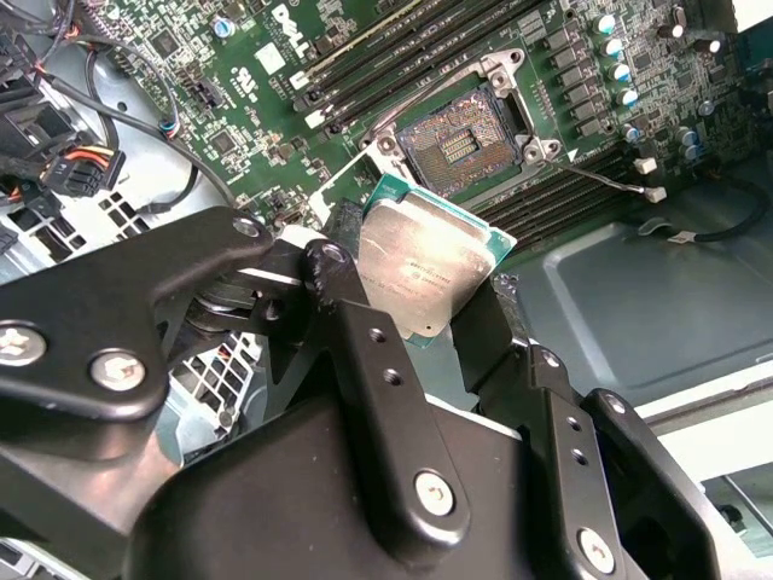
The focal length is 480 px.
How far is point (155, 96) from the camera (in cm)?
27.4
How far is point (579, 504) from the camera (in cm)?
7.6
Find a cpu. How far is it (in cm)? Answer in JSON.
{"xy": [423, 267], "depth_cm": 14.5}
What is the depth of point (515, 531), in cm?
7.3
